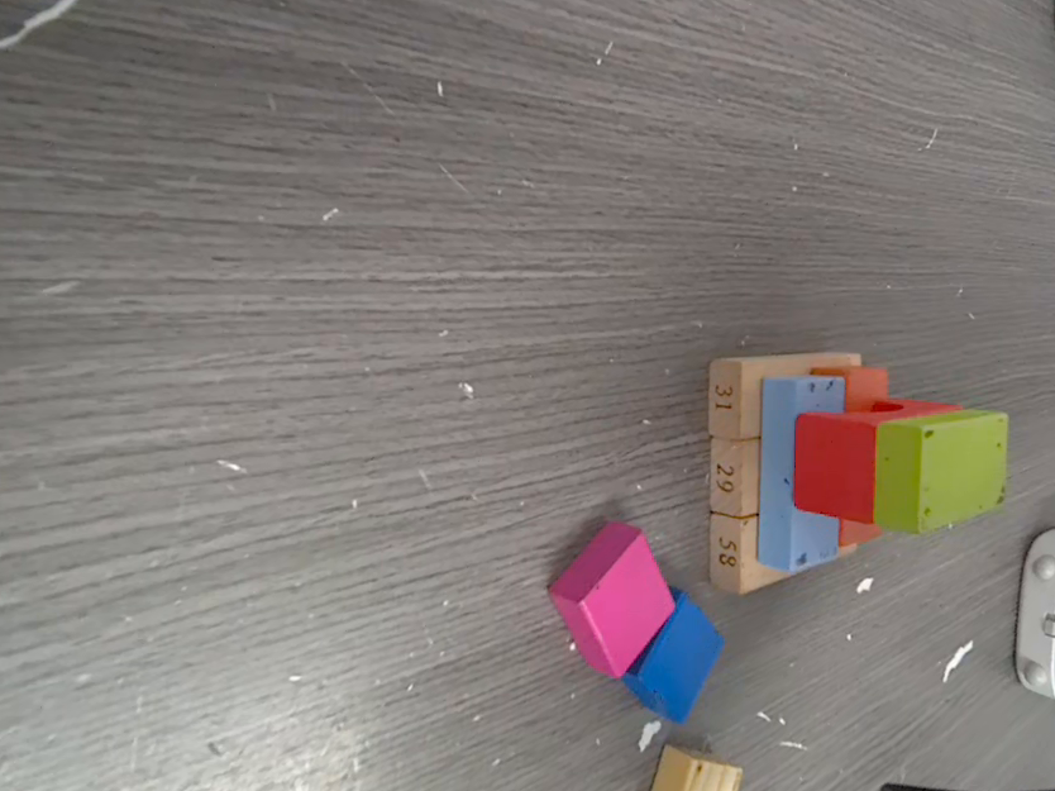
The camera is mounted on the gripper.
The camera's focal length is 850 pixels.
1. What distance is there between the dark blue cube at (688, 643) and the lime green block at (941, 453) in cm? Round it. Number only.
10
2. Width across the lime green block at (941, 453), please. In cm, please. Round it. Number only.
3
